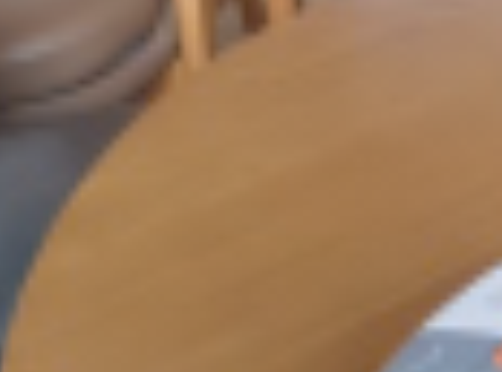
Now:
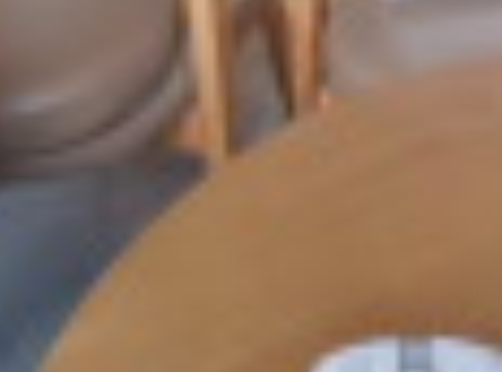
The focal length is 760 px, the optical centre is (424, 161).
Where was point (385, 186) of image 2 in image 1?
[367, 60]
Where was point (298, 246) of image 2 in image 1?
[294, 105]
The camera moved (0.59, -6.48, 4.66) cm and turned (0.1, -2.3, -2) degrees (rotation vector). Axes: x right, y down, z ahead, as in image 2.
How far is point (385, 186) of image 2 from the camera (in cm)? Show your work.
Match in image 1: (367, 60)
Lens distortion: small
With the camera's turn undone = (367, 60) rotated by (-0.1, 2.3, 2) degrees = (401, 60)
Shift in y = 60 - 186 = -126 px
Pixels from centre = 60 - 161 = -101 px
Depth = (focal length * move down - pixels from centre * move ahead) / shift = (760 * (-6.48) - (-101) * 4.66) / (-126) = (-4924.8 - (-470.66)) / (-126) = -4454.14 / (-126) = 35.4 cm
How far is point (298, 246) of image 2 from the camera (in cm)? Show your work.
Match in image 1: (294, 105)
Lens distortion: small
With the camera's turn undone = (294, 105) rotated by (-0.1, 2.3, 2) degrees = (327, 103)
Shift in y = 103 - 246 = -143 px
Pixels from centre = 103 - 161 = -58 px
Depth = (focal length * move down - pixels from centre * move ahead) / shift = (760 * (-6.48) - (-58) * 4.66) / (-143) = (-4924.8 - (-270.28)) / (-143) = -4654.52 / (-143) = 32.5 cm
